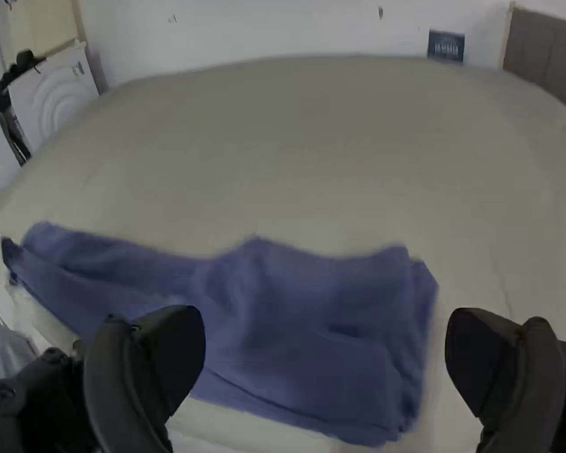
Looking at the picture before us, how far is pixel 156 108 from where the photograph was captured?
675 millimetres

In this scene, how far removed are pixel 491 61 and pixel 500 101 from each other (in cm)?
63.5

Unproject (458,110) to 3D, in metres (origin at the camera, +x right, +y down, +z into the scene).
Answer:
(0.368, -0.242, 0.403)

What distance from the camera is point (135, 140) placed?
533 millimetres

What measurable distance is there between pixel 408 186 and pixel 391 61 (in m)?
0.725

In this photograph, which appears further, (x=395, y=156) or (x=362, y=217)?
(x=395, y=156)

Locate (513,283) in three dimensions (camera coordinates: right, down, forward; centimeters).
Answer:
(23.8, 7.3, 18.8)

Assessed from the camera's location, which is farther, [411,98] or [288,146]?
[411,98]

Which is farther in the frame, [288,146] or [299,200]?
[288,146]

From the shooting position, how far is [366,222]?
27.5cm

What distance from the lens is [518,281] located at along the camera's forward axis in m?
0.187

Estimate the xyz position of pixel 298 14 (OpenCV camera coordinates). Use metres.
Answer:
(0.024, -0.861, 0.785)

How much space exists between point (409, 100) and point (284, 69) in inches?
19.04

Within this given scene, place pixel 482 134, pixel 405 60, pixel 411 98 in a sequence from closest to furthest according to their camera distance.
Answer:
pixel 482 134 < pixel 411 98 < pixel 405 60

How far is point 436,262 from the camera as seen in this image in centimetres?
22.8

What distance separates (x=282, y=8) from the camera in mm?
776

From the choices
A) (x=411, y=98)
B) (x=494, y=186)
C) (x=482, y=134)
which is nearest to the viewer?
(x=494, y=186)

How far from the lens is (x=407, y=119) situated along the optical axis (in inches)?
15.79

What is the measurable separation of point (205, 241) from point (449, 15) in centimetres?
119.0

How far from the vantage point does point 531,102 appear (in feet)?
1.232

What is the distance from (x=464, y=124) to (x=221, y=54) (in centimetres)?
108.4

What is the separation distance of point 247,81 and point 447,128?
607 mm

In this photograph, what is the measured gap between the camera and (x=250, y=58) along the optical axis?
0.975 metres
